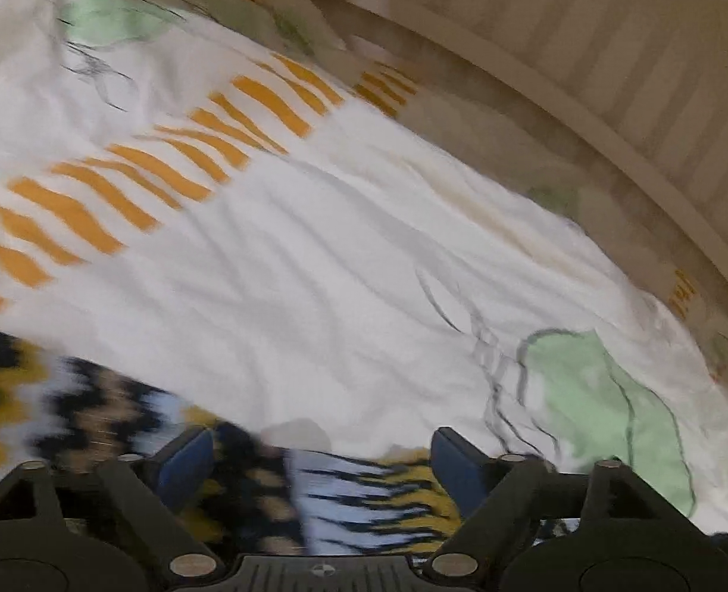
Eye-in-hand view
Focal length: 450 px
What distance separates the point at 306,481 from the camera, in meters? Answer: 0.154
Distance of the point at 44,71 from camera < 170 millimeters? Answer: no
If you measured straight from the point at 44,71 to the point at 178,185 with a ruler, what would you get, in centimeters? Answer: 20.9
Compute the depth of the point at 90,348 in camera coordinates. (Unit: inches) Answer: 6.1
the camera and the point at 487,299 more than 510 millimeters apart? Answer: no
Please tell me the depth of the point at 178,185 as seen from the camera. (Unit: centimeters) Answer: 28.4
